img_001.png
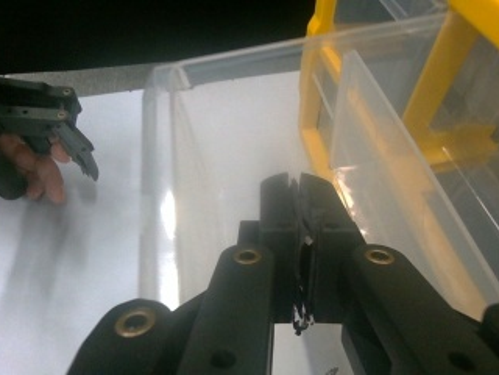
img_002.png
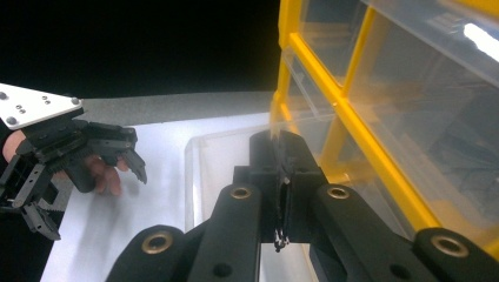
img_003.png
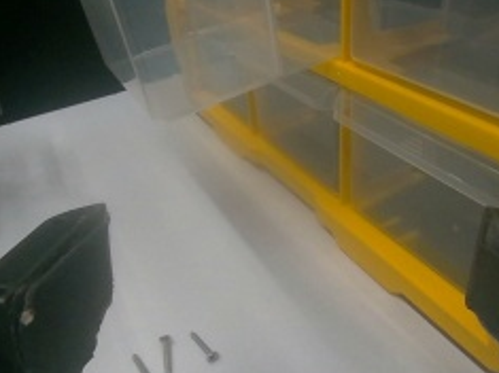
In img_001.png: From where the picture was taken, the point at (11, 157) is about 29 centimetres away.
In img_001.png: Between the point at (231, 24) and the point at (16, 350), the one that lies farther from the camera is the point at (231, 24).
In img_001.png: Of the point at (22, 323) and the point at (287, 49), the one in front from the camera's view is the point at (287, 49).
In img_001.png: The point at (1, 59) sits 113 centimetres from the camera.
